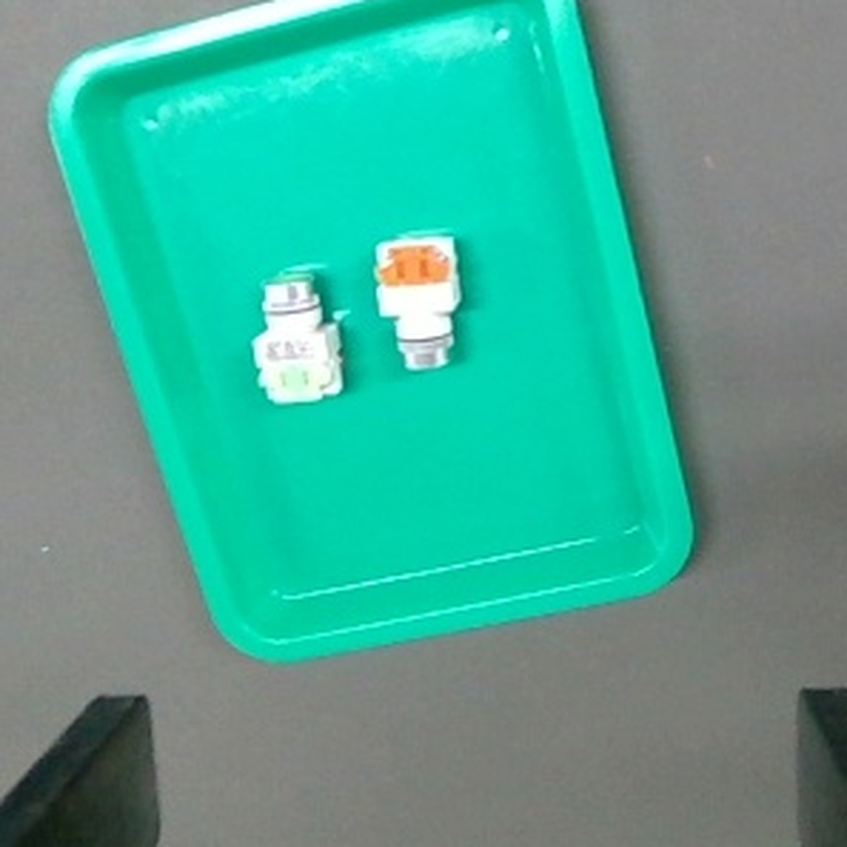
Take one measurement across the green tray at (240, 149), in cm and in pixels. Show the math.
Physical span ≈ 26.4 cm
Opposite edges: (131, 378), (632, 252)
Span in pixels = √((632 - 131)² + (378 - 252)²) = 517 px
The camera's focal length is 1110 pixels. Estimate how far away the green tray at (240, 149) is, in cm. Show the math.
Depth = focal length × physical span / span in pixels = 1110 × 26.4 / 517 = 56.7 cm
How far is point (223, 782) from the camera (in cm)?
65.1
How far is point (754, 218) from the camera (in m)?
0.552
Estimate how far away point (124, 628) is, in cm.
63.1
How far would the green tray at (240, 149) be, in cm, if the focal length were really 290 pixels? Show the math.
Depth = focal length × physical span / span in pixels = 290 × 26.4 / 517 = 14.8 cm
